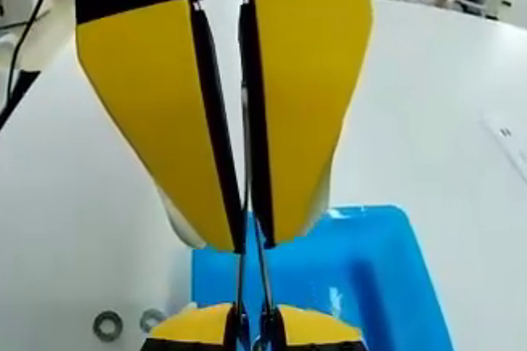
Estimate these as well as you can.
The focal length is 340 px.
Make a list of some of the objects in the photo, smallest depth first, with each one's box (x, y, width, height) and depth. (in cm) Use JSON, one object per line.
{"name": "metal ring", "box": [93, 311, 31, 32], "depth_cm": 17.8}
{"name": "metal ring", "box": [140, 308, 25, 25], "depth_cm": 18.3}

